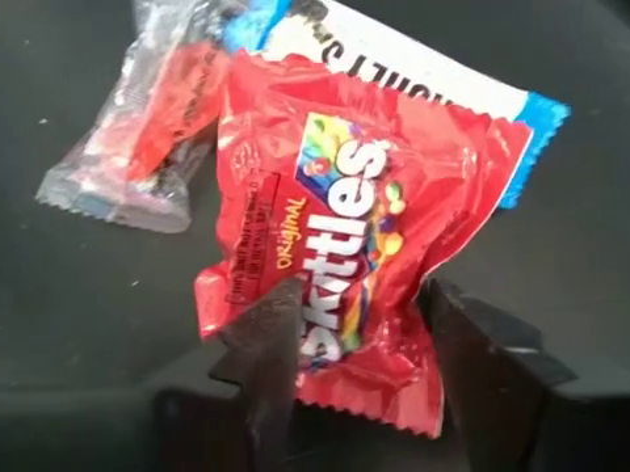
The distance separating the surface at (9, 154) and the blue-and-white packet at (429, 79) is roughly 11.5 cm.
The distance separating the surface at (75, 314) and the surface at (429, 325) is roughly 9.1 cm.
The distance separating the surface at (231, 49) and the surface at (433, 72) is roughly 5.1 cm.
